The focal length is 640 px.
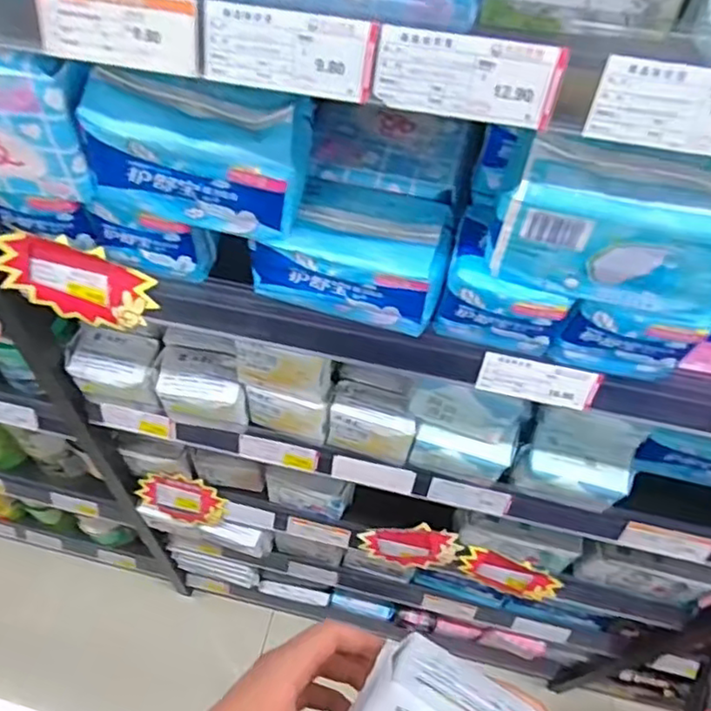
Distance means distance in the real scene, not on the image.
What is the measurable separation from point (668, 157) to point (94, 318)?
0.488 meters

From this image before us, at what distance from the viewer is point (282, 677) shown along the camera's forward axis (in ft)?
1.198

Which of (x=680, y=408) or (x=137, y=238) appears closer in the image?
(x=137, y=238)

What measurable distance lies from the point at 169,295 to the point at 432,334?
0.240 metres

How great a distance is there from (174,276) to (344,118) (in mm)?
205

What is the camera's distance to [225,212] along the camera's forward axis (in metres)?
0.499

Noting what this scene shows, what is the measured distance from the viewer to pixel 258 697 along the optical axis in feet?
1.180

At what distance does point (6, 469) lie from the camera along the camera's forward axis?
3.963 ft

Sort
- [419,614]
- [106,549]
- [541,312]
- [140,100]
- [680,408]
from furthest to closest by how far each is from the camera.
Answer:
1. [106,549]
2. [419,614]
3. [680,408]
4. [541,312]
5. [140,100]

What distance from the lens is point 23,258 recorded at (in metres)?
0.585

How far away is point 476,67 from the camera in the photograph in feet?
1.204

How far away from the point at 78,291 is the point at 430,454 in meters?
0.408

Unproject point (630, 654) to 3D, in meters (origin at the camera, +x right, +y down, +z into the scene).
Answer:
(0.493, 0.541, 1.148)

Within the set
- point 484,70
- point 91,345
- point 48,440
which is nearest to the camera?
point 484,70

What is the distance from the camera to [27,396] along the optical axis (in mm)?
903

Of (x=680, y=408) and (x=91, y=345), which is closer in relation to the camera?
(x=680, y=408)

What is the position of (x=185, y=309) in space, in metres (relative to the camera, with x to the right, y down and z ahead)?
(-0.157, -0.041, 0.584)

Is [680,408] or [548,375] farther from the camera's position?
[680,408]

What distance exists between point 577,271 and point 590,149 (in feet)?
0.259

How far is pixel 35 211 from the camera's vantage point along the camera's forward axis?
0.549 meters

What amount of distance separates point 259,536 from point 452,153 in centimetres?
71.2

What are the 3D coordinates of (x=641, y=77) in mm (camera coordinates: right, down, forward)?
(143, -138, 356)

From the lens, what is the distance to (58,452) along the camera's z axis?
1108mm
